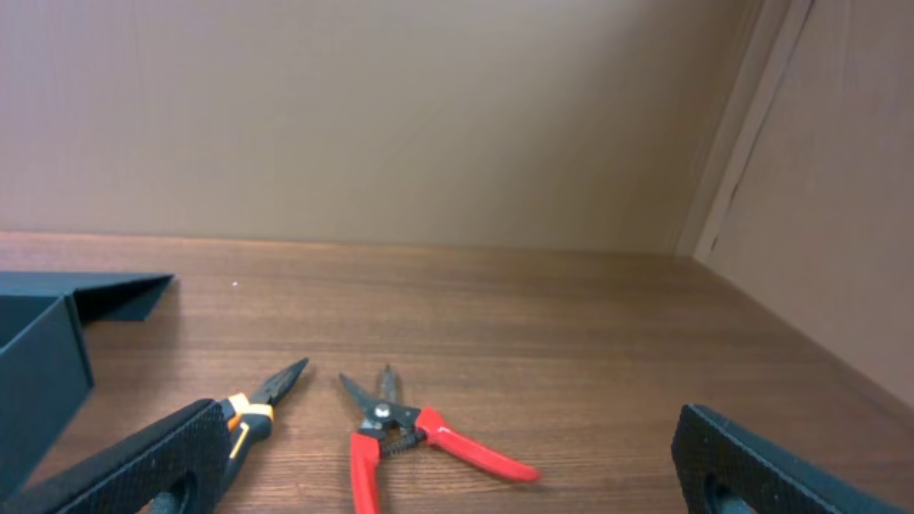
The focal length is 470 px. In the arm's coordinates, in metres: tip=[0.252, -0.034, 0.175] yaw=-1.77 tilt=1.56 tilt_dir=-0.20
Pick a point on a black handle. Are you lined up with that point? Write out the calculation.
Black handle: pixel (254, 426)
Where the gripper would land, going straight down: below the image
Offset right in the image: about -0.111 m
Offset up in the image: about 0.157 m
Image right, in the arm's axes = (cos(yaw), sin(yaw)) = (cos(-1.77), sin(-1.77)) = (-0.198, -0.980)
Image up, in the arm's axes = (-sin(yaw), cos(yaw)) = (0.980, -0.198)
Move = offset right * image right + offset up * image up = -0.111 * (-0.198, -0.980) + 0.157 * (0.980, -0.198) = (0.176, 0.078) m
New position = tip + move = (0.252, -0.034) + (0.176, 0.078) = (0.428, 0.044) m
Length of the move = sqrt(0.176^2 + 0.078^2) = 0.193 m
Lined up (within 0.02 m)? 0.193 >= 0.02, so no
